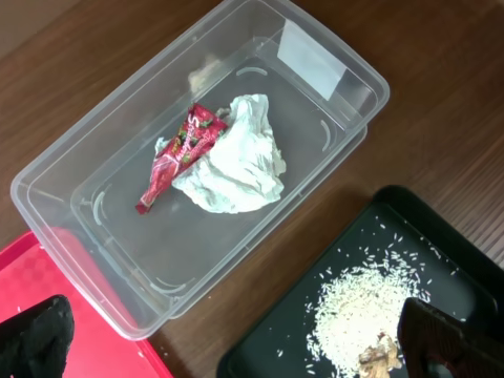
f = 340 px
Please say distance from gripper finger tip until the red wrapper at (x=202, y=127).
A. 50.0 cm B. 30.5 cm

B. 30.5 cm

From the jaws, how far left or right is the black tray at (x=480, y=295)?
A. 26.1 cm left B. 26.1 cm right

B. 26.1 cm right

From the fingertips, how far forward (along the gripper axis) is the black tray?
A. 10.9 cm B. 21.1 cm

B. 21.1 cm

